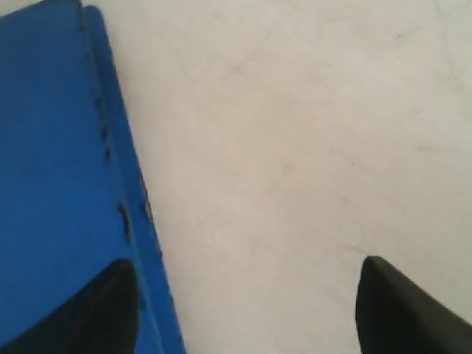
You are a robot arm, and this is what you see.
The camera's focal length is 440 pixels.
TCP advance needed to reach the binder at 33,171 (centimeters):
7.5
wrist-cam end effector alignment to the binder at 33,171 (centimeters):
8.8 to the left, then 0.6 up
